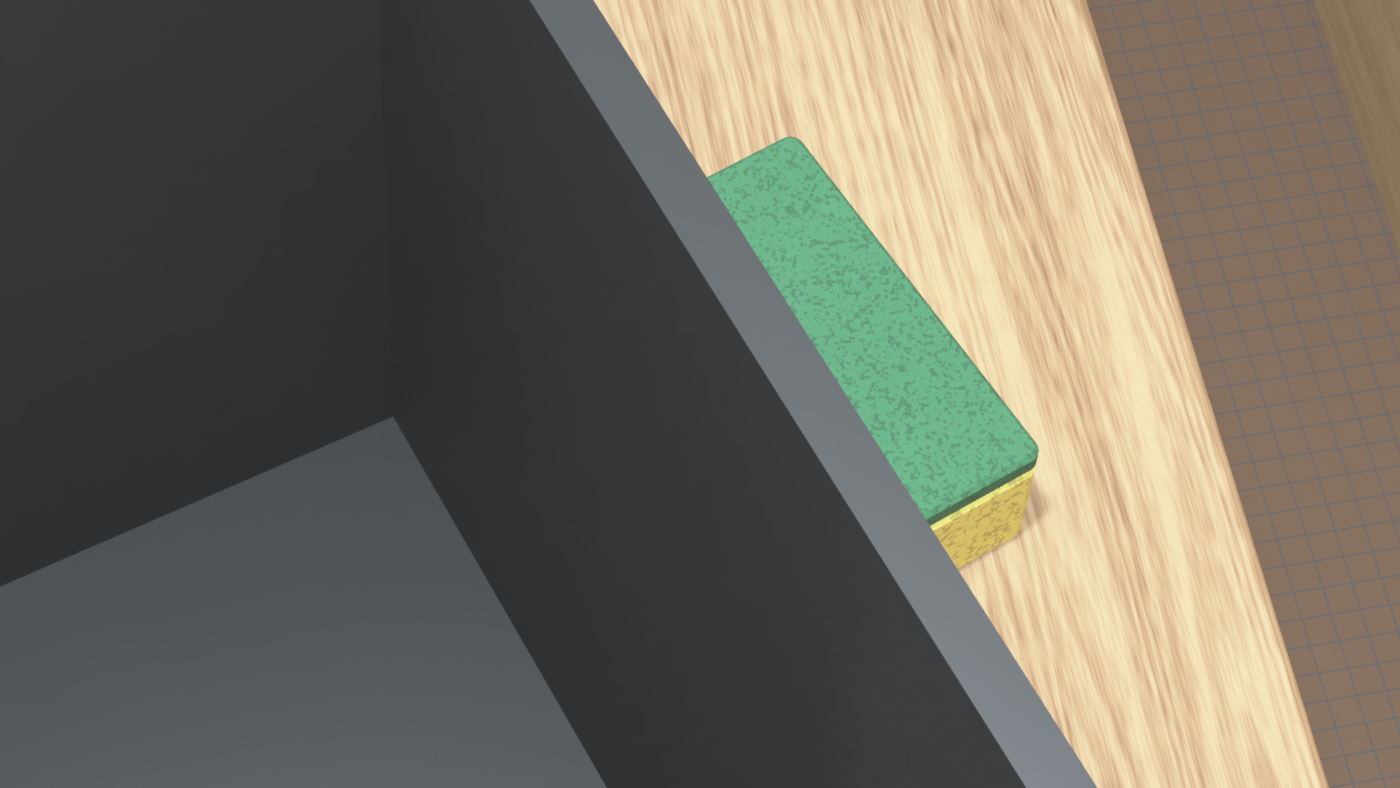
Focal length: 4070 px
Nearer to camera: the spot at pixel column 690, row 407, or the spot at pixel column 513, row 682?
Options: the spot at pixel column 513, row 682 | the spot at pixel column 690, row 407

the spot at pixel column 690, row 407

Determine whether the spot at pixel column 635, row 304 is located at a distance greater than 500 millimetres from the camera.
Options: No | Yes

Yes

How far back from the lens is the spot at pixel column 98, row 175?
Options: 729 millimetres | 1049 millimetres

729 millimetres

Checking: how far is the spot at pixel column 368, row 237 from my camera right now?
Options: 792 millimetres | 562 millimetres | 1572 millimetres | 1115 millimetres

792 millimetres

